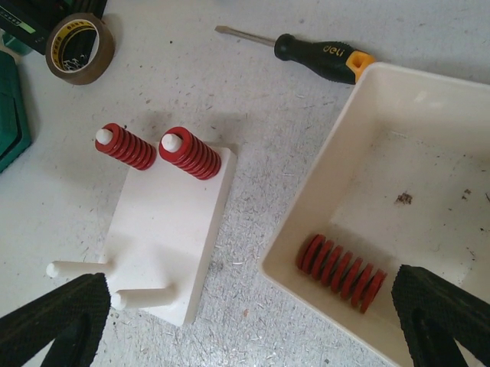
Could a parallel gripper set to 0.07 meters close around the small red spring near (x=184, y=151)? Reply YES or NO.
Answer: YES
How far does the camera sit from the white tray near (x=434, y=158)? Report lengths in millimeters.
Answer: Approx. 210 millimeters
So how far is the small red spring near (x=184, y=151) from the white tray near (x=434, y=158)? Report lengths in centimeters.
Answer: Approx. 18 centimeters
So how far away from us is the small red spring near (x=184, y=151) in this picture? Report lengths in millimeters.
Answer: Approx. 228 millimeters
